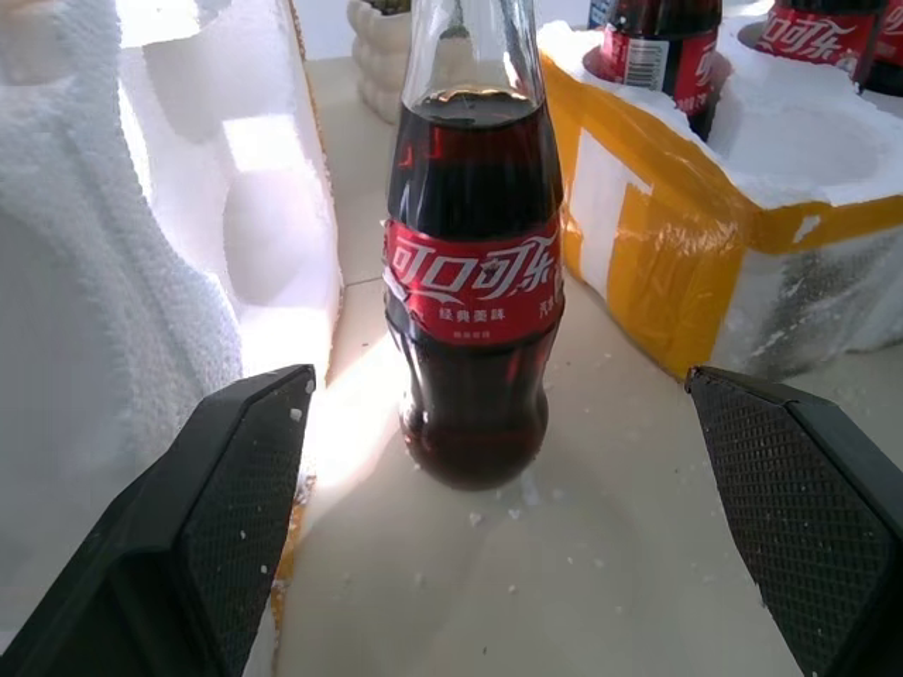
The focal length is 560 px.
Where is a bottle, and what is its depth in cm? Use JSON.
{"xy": [474, 292], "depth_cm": 15.7}
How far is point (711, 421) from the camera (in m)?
0.095
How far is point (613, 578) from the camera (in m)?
0.190
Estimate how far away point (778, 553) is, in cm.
7.5
